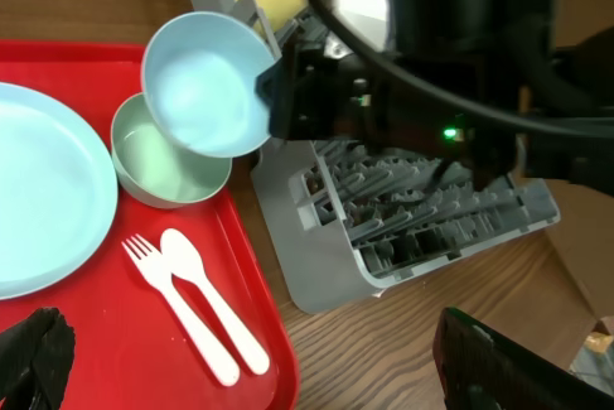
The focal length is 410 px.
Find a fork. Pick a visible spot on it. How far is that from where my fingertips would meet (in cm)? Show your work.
Where the fingertips would meet: pixel (249, 328), depth ≈ 9.5 cm
Fork: pixel (148, 259), depth ≈ 36.1 cm
Forward = object depth - fingertip depth = 36.1 - 9.5 = 26.6 cm
Right of the fingertips ≈ -9.3 cm
Down from the fingertips ≈ 3.3 cm
Straight-line distance = √(forward² + right² + down²) = √(26.6² + (-9.3)² + 3.3²) = 28.4 cm
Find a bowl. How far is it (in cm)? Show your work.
Position in the image: (207, 54)
Edges: (143, 79), (253, 87)
Apparent size = √((253 - 143)² + (87 - 79)²) = 110 px
Actual size ≈ 10.0 cm
Distance = focal length × actual size / apparent size = 410 × 10.0 / 110 = 37.3 cm
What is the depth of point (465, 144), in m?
0.20
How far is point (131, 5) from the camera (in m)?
0.50
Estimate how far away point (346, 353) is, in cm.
44.2
